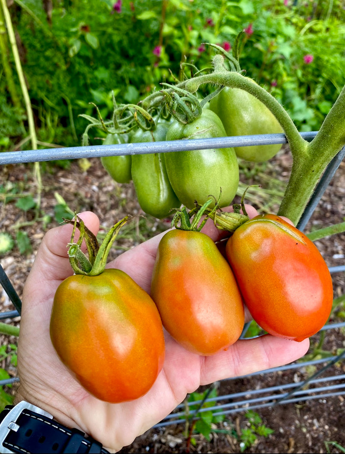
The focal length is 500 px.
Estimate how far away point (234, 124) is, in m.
0.322
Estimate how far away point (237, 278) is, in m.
0.310
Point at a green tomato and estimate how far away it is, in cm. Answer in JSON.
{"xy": [201, 163], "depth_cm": 29.6}
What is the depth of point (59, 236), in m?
0.327
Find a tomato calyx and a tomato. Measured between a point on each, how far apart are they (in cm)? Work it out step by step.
Tomato calyx: at (91, 248), depth: about 29.8 cm
Tomato: at (108, 334), depth: about 27.5 cm
Gap across the image: about 4.8 cm
Depth gap = 29.8 - 27.5 = 2.3 cm
Total distance = sqrt(gap across the image^2 + depth gap^2) = sqrt(4.8^2 + 2.3^2) = 5.3 cm
